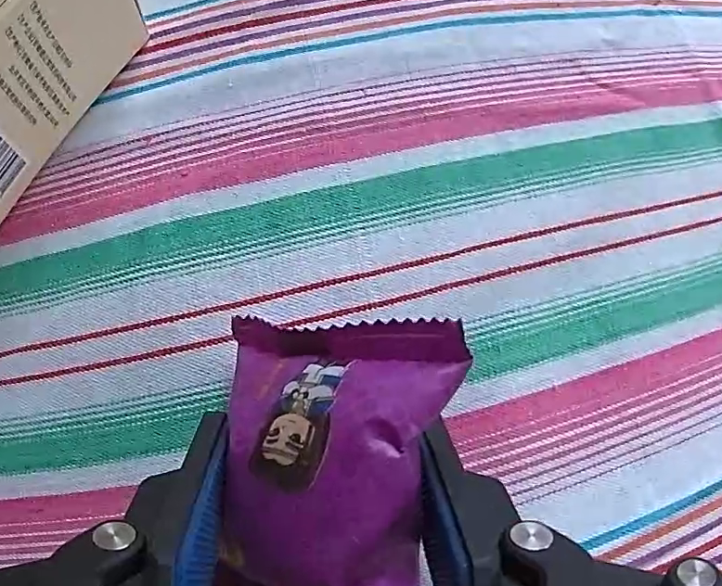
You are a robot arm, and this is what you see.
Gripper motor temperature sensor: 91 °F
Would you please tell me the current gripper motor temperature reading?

The gripper motor temperature reading is 91 °F.

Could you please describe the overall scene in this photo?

A gripper with dark jaws holds a purple packet with a cartoon figure printed on it, above a striped cloth. The cloth has green, pink, red, blue and white stripes. Part of a beige box with printed text and a barcode is visible in the upper left corner.

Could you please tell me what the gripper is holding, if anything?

A purple packet

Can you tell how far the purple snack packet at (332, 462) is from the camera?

0.094 meters

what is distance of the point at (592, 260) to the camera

0.140 meters

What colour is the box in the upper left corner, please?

Beige

